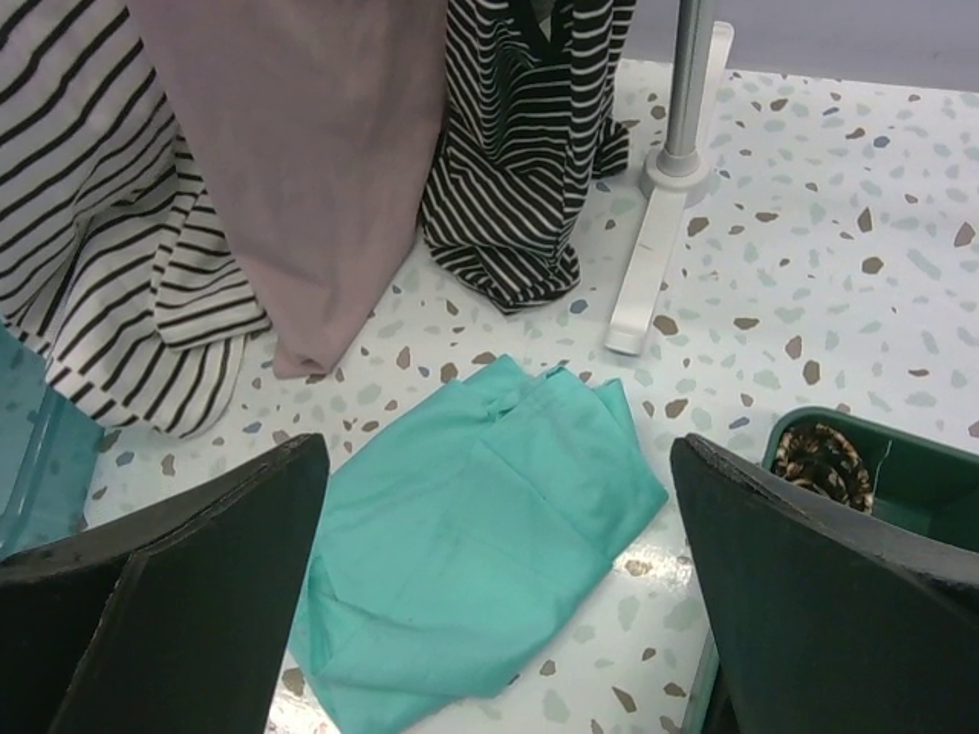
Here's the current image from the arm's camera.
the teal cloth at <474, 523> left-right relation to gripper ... left
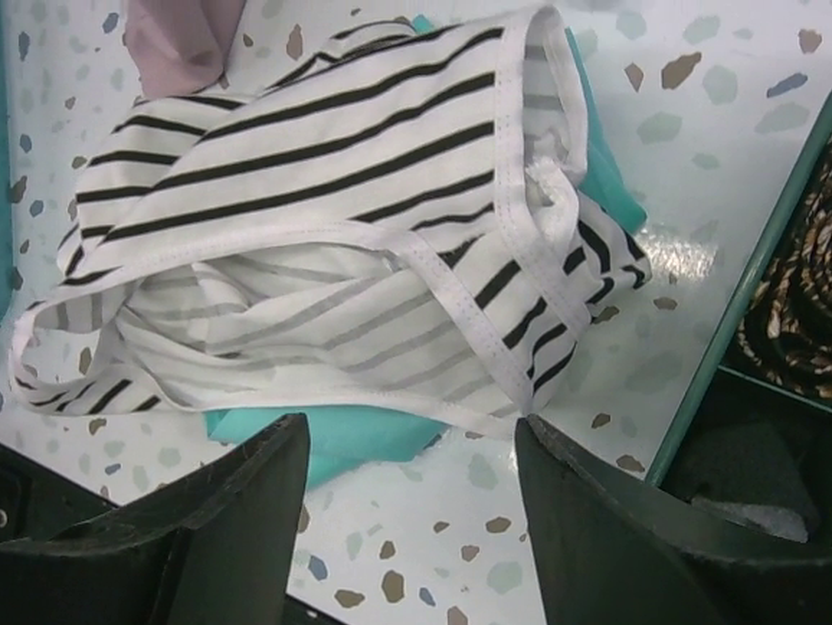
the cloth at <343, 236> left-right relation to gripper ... left
